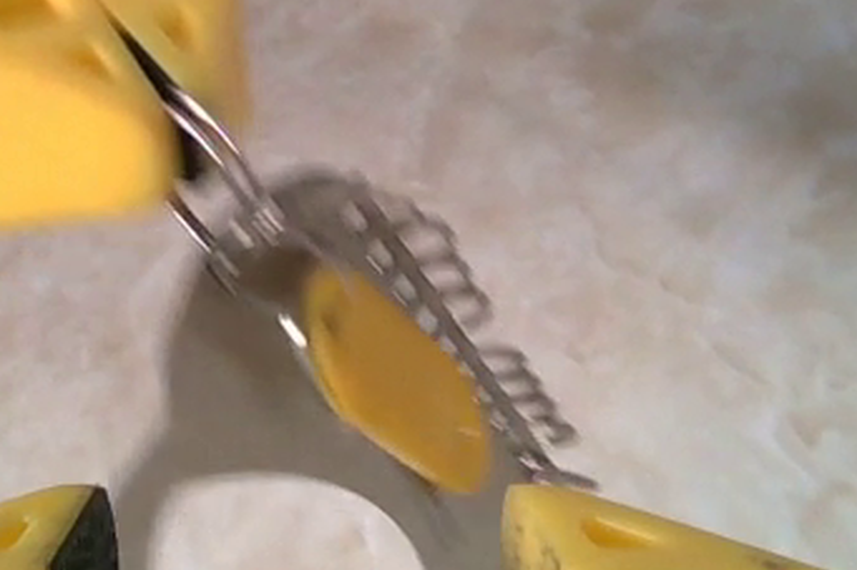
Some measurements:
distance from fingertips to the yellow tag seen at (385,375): 44 millimetres
